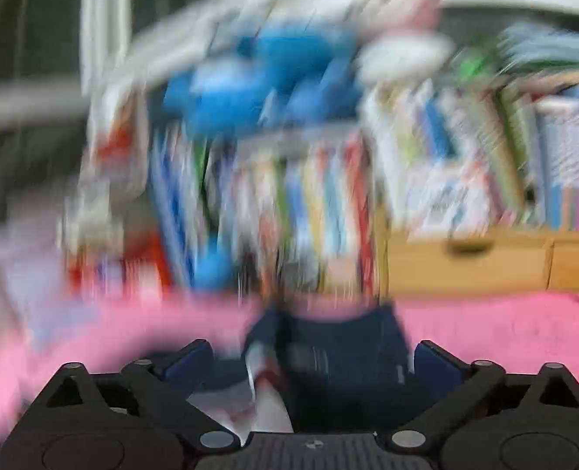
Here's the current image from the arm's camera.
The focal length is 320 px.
Work out how far the surface at (577, 177) is from the surface at (300, 213). No need to be exact.

42 cm

So how far away from us is the surface at (183, 282) in this picture? No need to be exact.

56 cm

Tell me how far into the scene the surface at (183, 5) sits, measured from the camera. No need to be exact.

61 cm

The surface at (391, 247) vs the surface at (300, 213): is the first one nearer the camera? True or false?

true

From the camera, how far is the surface at (562, 170)? No need to be exact.

32 cm

Less than 20 cm from the camera: is that where the surface at (577, 177) is? True or false?

false

